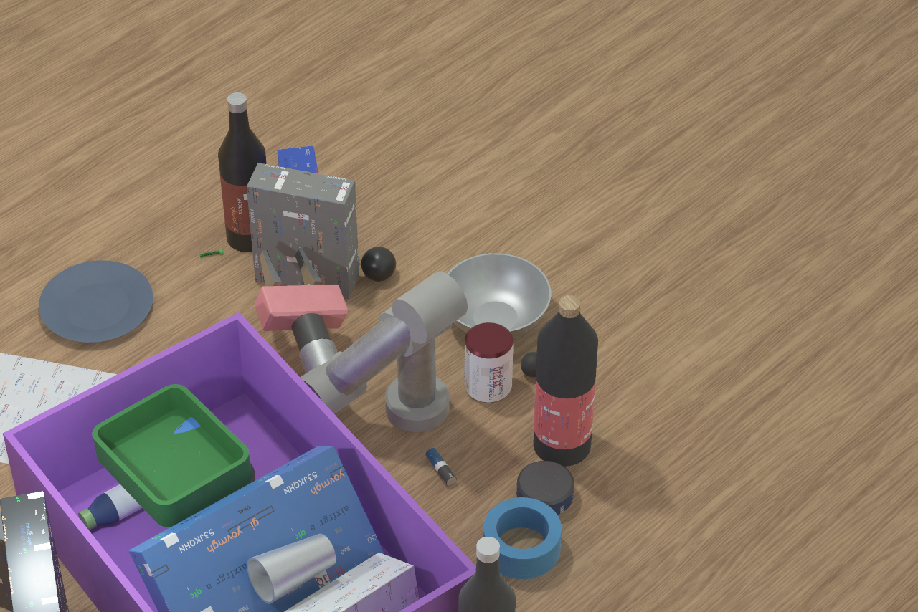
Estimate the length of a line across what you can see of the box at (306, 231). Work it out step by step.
Actual size ~ 17.2 cm
Edge pixels: (250, 221), (357, 240)
Size in the image = sqrt((357 - 250)**2 + (240 - 221)**2) = 109 px
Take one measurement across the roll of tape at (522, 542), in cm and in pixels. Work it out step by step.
Actual size ~ 12.1 cm
Edge pixels: (522, 497), (522, 578)
Size in the image = 578 - 497 = 81 px
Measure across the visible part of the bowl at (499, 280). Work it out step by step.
Actual size ~ 11.2 cm
Edge pixels: (494, 322), (503, 254)
Size in the image = sqrt((503 - 494)**2 + (322 - 254)**2) = 69 px
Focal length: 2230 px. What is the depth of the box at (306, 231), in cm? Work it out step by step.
Depth = focal length * actual size / size in the image = 2230 * 17.2 / 109 = 351.9 cm
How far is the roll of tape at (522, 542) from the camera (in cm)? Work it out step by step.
Depth = focal length * actual size / size in the image = 2230 * 12.1 / 81 = 333.1 cm
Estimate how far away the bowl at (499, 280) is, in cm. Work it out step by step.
Depth = focal length * actual size / size in the image = 2230 * 11.2 / 69 = 362.0 cm
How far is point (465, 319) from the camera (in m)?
3.56
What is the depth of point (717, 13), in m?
4.11
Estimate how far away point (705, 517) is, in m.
3.30
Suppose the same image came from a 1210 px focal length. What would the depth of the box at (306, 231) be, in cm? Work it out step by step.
Depth = focal length * actual size / size in the image = 1210 * 17.2 / 109 = 190.9 cm
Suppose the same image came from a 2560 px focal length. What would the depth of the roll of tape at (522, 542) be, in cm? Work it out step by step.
Depth = focal length * actual size / size in the image = 2560 * 12.1 / 81 = 382.4 cm
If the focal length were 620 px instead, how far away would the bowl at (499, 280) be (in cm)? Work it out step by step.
Depth = focal length * actual size / size in the image = 620 * 11.2 / 69 = 100.6 cm
